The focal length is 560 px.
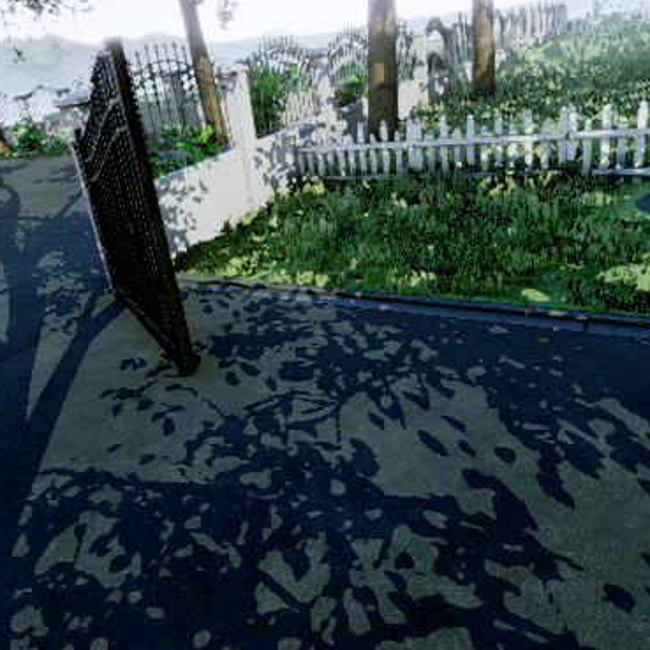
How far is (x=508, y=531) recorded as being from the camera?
343 cm

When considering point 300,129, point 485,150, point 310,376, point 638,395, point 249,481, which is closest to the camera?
point 249,481

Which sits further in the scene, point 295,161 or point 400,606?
point 295,161

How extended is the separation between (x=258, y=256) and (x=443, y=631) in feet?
19.5

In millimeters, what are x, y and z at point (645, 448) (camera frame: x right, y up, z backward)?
(2028, -765, -3924)

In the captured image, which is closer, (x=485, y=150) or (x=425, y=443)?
(x=425, y=443)

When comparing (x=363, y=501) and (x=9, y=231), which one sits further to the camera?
(x=9, y=231)

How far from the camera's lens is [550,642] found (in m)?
2.85

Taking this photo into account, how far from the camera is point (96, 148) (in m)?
5.60

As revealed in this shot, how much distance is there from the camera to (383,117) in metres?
12.1

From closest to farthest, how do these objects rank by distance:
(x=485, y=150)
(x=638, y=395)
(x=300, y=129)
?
(x=638, y=395), (x=485, y=150), (x=300, y=129)

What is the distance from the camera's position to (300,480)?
12.9ft

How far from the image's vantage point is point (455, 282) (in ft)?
21.1

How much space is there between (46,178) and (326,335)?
50.3ft

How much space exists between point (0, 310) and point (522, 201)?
7634 millimetres

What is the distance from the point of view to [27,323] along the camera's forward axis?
6.82 metres

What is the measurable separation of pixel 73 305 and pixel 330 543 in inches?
206

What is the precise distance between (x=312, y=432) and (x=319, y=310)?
7.03ft

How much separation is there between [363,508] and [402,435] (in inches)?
29.3

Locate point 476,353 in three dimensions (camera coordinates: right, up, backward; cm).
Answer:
(130, -22, -515)

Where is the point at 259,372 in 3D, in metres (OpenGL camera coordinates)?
(-0.62, -0.42, -5.22)

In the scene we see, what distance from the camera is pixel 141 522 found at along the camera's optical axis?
371cm

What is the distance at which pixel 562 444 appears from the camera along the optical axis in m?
4.02
